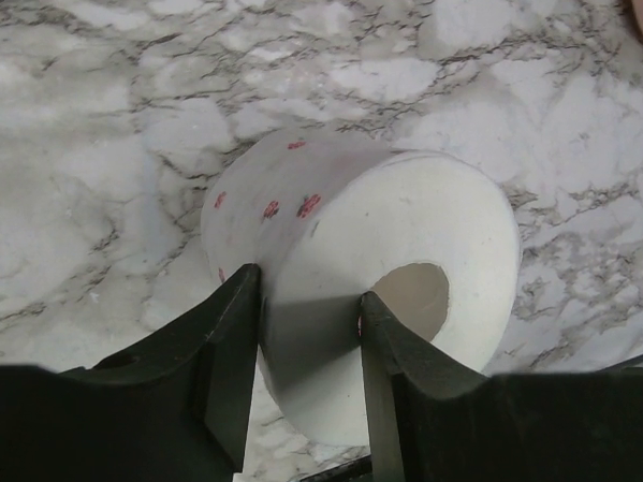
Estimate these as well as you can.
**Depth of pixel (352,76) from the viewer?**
About 0.248m

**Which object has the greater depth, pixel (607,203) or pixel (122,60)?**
Pixel (607,203)

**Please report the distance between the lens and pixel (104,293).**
About 0.225m

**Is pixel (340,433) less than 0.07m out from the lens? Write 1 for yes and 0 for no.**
0

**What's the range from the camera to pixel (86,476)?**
About 0.040m

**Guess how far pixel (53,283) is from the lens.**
About 0.214m

